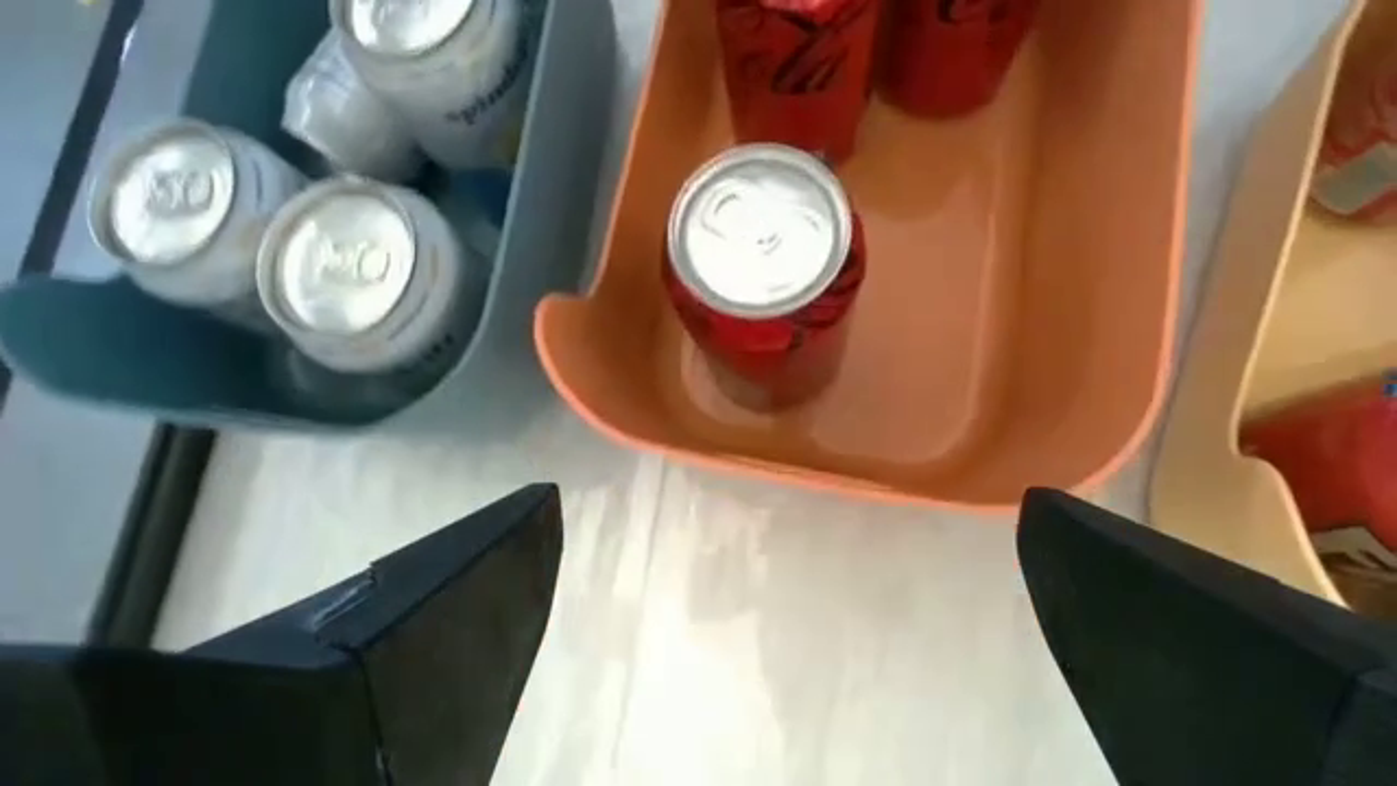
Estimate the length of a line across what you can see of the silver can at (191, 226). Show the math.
Physical size ≈ 6.3 cm
Opposite edges: (168, 299), (223, 128)
Size in pixels = sqrt((223 - 168)^2 + (299 - 128)^2) = 180 px
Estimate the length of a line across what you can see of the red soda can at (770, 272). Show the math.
Physical size ≈ 6.2 cm
Opposite edges: (680, 318), (861, 227)
Size in pixels = sqrt((861 - 680)^2 + (318 - 227)^2) = 203 px
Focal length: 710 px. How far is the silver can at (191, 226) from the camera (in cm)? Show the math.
Depth = focal length * physical size / size in pixels = 710 * 6.3 / 180 = 24.9 cm
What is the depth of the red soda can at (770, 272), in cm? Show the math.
Depth = focal length * physical size / size in pixels = 710 * 6.2 / 203 = 21.7 cm
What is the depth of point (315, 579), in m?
0.34
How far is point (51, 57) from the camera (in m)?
0.42
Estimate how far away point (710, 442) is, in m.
0.32
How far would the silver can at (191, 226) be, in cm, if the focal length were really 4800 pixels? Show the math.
Depth = focal length * physical size / size in pixels = 4800 * 6.3 / 180 = 168.0 cm
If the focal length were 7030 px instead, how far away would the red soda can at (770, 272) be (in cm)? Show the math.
Depth = focal length * physical size / size in pixels = 7030 * 6.2 / 203 = 214.7 cm
